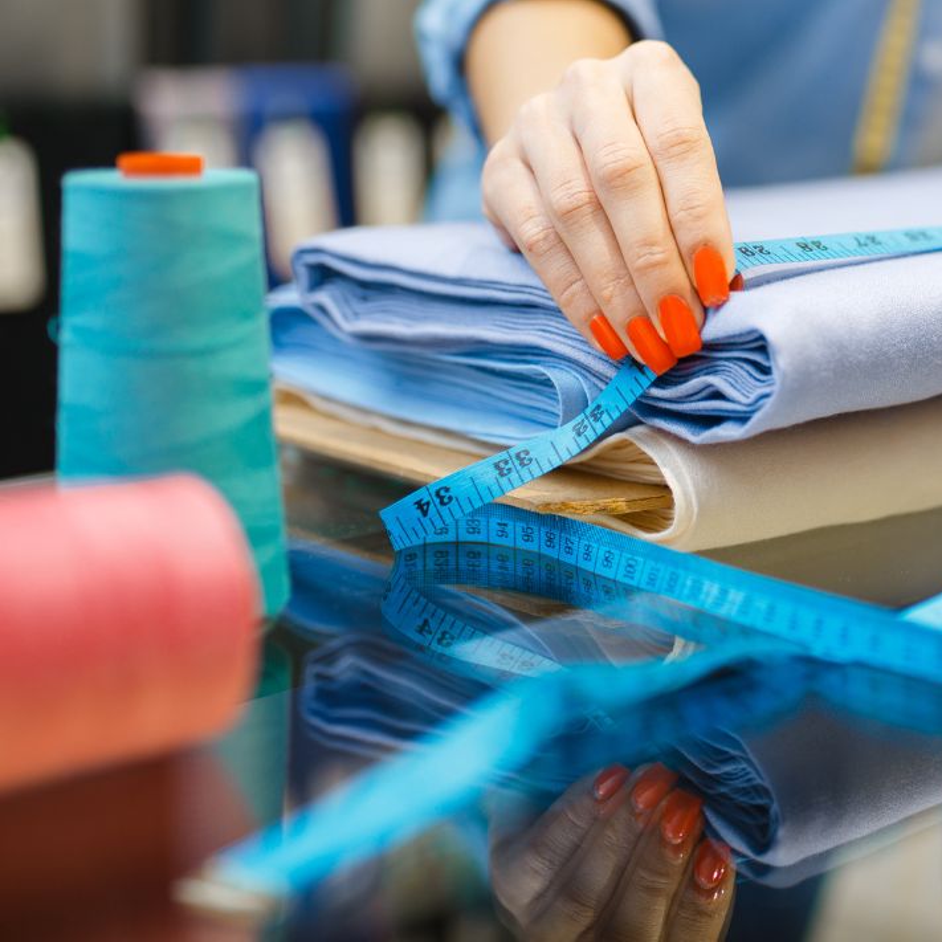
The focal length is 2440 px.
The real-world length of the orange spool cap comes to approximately 2.5 centimetres.
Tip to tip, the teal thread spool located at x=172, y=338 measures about 13.3 centimetres.
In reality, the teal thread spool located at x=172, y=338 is 6.0 centimetres wide.
